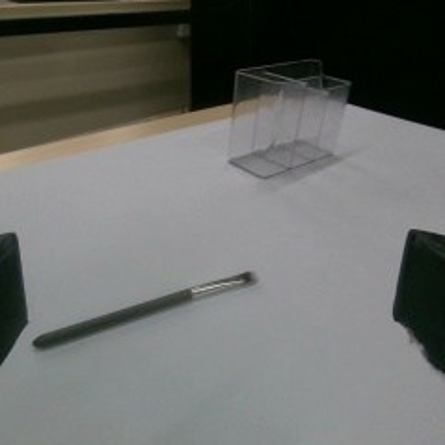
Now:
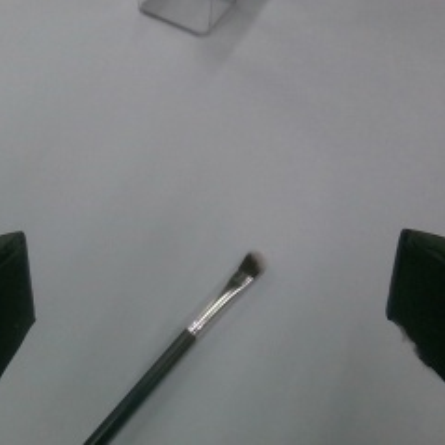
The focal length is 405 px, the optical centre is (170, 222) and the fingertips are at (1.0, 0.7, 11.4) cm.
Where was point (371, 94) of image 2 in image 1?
[369, 225]
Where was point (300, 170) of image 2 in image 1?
[303, 246]
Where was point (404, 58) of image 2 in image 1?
[401, 215]
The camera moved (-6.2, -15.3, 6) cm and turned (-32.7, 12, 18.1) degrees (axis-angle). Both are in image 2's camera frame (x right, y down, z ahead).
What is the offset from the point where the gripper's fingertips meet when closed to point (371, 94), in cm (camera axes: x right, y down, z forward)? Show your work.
Match in image 1: (369, 225)
Lens distortion: small
Corrected for the turn = (369, 225) rotated by (32.7, -12, -18.1) degrees = (253, -83)
Parallax in y = -83 - 94 = -177 px
Pixels from centre = -83 - 222 = -305 px
Depth = (focal length × move down - pixels from centre × move ahead) / parallax = (405 × (-15.3) - (-305) × 6) / (-177) = (-6196.5 - (-1830)) / (-177) = -4366.5 / (-177) = 24.7 cm
Right of the camera ≈ 12.4 cm
Down from the camera ≈ -7.9 cm
From the fingertips = (right, down, depth) - fingertips = (12.4, -7.9, 24.7) - (1.0, 0.7, 11.4) = (11.4, -8.6, 13.3) cm
Between the fingers? no
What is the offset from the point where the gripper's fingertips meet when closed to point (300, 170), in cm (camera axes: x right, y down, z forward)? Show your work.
Match in image 1: (303, 246)
Lens distortion: small
Corrected for the turn = (303, 246) rotated by (32.7, -12, -18.1) degrees = (188, -34)
Parallax in y = -34 - 170 = -204 px
Pixels from centre = -34 - 222 = -256 px
Depth = (focal length × move down - pixels from centre × move ahead) / parallax = (405 × (-15.3) - (-256) × 6) / (-204) = (-6196.5 - (-1536)) / (-204) = -4660.5 / (-204) = 22.8 cm
Right of the camera = (x - centre x) × depth / focal length = (300 - 170) × 22.8 / 405 = 7.3 cm
Down from the camera = (y - centre y) × depth / focal length = (170 - 222) × 22.8 / 405 = -2.9 cm
From the fingertips = (right, down, depth) - fingertips = (7.3, -2.9, 22.8) - (1.0, 0.7, 11.4) = (6.3, -3.6, 11.4) cm
Between the fingers? no
